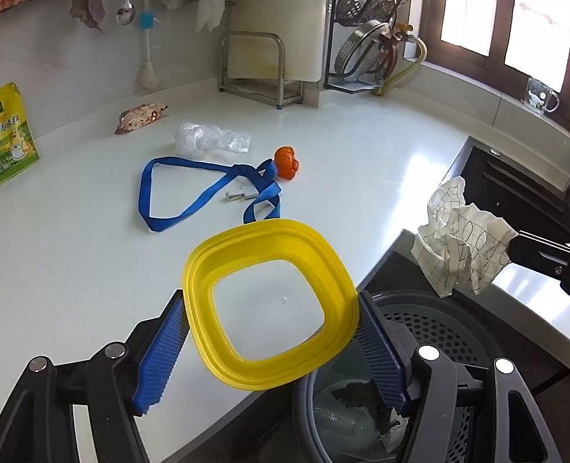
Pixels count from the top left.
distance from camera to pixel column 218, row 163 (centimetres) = 39
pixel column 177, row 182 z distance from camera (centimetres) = 35
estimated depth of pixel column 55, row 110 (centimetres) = 39
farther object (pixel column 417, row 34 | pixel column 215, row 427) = pixel column 417, row 34
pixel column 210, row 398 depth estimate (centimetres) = 17
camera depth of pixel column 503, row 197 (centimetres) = 57
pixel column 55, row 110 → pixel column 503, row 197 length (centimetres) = 105
